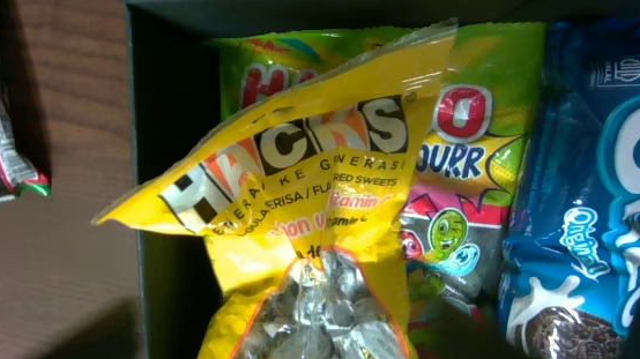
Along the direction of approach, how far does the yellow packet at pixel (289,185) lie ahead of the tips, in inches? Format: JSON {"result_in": 1.6}
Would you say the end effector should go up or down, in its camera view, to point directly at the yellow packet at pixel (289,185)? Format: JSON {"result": "up"}
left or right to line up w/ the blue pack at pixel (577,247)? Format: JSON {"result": "right"}
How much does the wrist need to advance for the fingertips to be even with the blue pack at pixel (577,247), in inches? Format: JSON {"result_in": 1.7}
